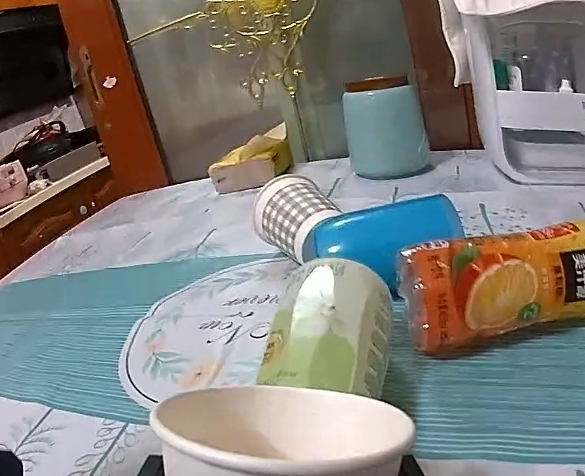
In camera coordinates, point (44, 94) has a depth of 2.074 meters.
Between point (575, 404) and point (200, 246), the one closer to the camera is point (575, 404).
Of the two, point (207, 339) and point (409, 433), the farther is point (207, 339).
